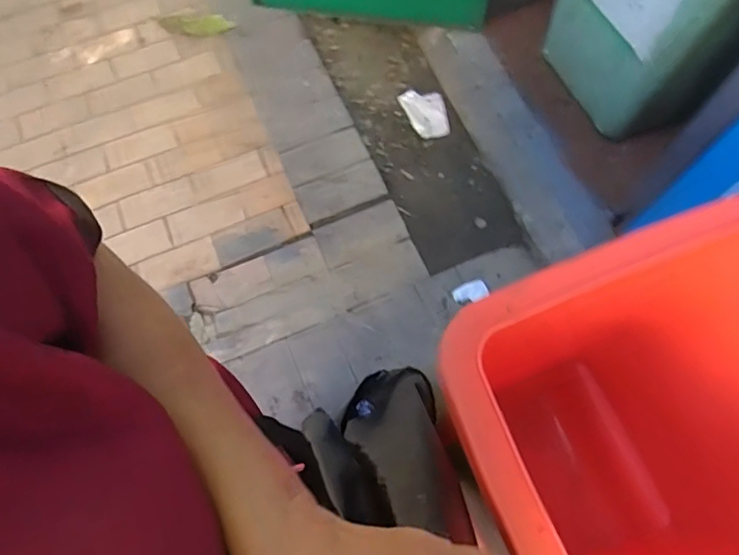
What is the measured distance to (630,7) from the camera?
1.120 metres

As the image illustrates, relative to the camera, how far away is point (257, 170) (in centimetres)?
157.9

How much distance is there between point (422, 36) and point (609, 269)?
1.277 metres

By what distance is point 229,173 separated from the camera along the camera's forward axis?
1589mm

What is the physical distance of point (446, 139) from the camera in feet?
5.313

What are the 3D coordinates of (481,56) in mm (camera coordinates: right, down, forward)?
(327, -647, 1592)

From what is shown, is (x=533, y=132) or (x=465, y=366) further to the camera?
(x=533, y=132)

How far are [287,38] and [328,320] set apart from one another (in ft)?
3.257

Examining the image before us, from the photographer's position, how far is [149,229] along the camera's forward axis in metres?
1.507

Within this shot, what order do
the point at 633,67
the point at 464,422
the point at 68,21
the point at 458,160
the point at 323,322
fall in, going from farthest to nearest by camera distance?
1. the point at 68,21
2. the point at 458,160
3. the point at 323,322
4. the point at 633,67
5. the point at 464,422

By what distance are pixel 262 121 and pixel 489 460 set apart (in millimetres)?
1376

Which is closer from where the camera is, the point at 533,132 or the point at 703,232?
the point at 703,232

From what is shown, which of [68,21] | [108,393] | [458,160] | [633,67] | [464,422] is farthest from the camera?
[68,21]

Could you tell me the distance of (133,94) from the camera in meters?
1.769

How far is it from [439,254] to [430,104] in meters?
0.497

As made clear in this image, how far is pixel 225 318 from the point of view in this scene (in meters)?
1.420

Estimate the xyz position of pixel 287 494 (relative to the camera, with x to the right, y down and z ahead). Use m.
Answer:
(-0.039, 0.103, 0.258)

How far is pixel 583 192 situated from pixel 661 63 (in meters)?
0.359

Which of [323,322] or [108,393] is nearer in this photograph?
[108,393]

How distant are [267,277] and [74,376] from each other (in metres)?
1.295

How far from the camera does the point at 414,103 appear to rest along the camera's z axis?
5.467ft

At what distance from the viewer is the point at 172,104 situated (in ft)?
5.529

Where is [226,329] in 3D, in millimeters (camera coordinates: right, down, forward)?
(-371, 134, 1406)
